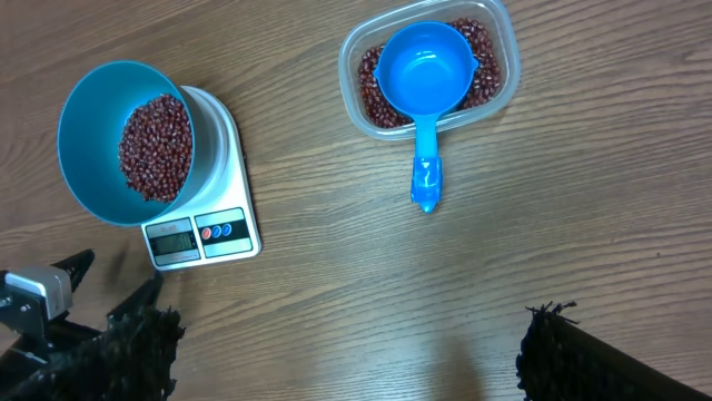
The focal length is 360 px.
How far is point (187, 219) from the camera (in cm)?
44.6
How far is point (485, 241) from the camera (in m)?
0.39
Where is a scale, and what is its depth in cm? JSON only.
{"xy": [204, 234], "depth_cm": 44.5}
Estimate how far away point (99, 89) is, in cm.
38.8
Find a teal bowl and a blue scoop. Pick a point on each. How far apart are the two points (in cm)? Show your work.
Teal bowl: at (122, 84), depth ~ 39.5 cm
Blue scoop: at (424, 72), depth ~ 37.0 cm
Offset across the image ~ 32.7 cm
Depth offset = 39.5 - 37.0 = 2.5 cm
Total distance = sqrt(offset across the image**2 + depth offset**2) = sqrt(32.7**2 + 2.5**2) = 32.8 cm
